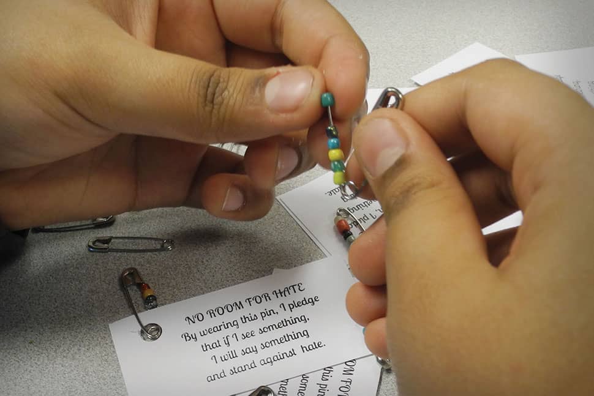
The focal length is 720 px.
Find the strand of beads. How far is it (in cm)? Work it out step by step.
Position in the image: (334, 142)
Endpoints: (326, 92), (340, 184)
Size in pixels = √((340 - 326)² + (184 - 92)²) = 93 px
Actual size ≈ 2.5 cm
Depth = focal length · actual size / size in pixels = 720 · 2.5 / 93 = 19.4 cm
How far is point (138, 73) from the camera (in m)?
0.181
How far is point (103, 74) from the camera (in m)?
0.184
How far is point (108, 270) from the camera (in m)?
0.236
